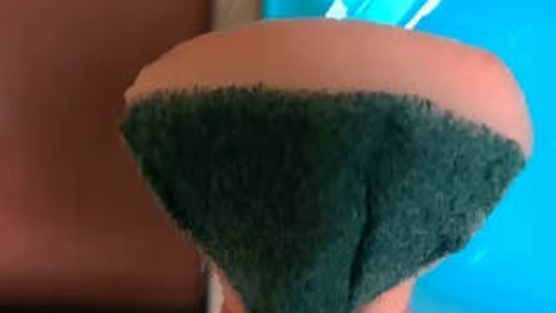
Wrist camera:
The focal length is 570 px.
### Camera-to-point at (x=542, y=102) range?
326 mm

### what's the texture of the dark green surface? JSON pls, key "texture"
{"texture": "rough and fibrous"}

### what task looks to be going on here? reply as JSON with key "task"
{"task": "holding or handling a scouring sponge"}

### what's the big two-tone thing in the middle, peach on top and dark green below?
a sponge with a scouring pad

### Report the depth value at the point at (x=340, y=145).
77 mm

